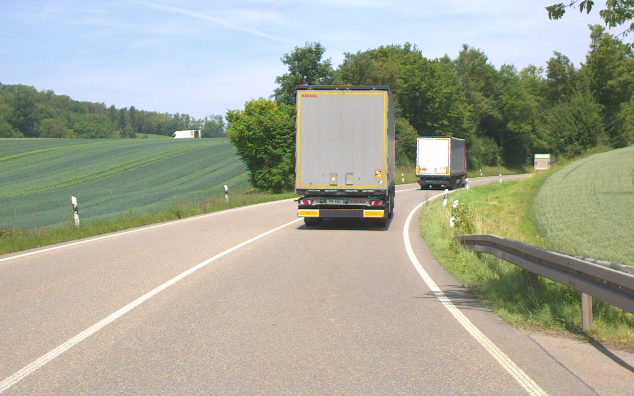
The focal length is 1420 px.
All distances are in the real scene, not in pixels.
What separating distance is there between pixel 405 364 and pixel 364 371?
568 millimetres

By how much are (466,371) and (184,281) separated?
31.0 ft

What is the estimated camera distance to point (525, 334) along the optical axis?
13.8 m

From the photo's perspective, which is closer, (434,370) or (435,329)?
(434,370)

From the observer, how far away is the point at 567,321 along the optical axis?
14.8 m

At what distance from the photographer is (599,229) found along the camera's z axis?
208ft

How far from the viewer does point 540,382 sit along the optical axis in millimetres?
10536

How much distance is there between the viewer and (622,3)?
61.6ft

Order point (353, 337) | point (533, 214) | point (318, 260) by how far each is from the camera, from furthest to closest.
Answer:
1. point (533, 214)
2. point (318, 260)
3. point (353, 337)

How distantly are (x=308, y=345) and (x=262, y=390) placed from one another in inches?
112

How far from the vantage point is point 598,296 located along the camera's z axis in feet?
43.2

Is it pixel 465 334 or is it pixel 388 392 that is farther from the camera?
pixel 465 334

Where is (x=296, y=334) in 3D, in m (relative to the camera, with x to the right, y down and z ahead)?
(-0.20, 1.29, 13.56)

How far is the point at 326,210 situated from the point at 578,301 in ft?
75.8

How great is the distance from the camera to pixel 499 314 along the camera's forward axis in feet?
52.3

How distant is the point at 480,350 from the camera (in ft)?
41.0

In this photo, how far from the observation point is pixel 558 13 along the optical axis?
605 inches

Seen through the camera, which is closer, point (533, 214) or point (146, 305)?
point (146, 305)

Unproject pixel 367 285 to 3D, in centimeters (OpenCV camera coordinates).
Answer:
(71, 122, 1983)

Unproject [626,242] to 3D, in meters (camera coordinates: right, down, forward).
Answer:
(12.24, 1.74, 55.91)

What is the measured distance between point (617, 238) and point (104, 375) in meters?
49.8

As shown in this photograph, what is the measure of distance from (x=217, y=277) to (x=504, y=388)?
11.0 meters

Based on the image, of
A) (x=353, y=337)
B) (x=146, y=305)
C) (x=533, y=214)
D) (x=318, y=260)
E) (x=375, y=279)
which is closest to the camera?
(x=353, y=337)
